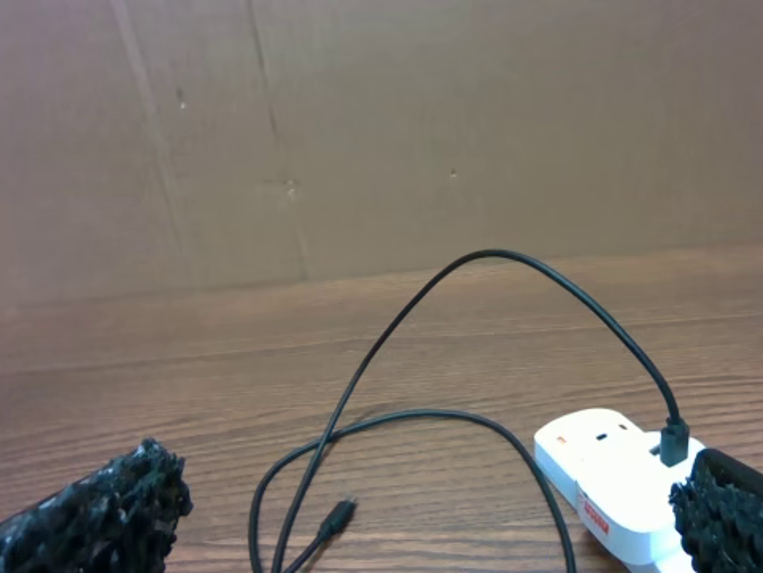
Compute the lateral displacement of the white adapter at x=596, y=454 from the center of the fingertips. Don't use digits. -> Right: eighty-six millimetres
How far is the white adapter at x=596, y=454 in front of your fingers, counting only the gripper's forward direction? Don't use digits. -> One hundred forty-nine millimetres
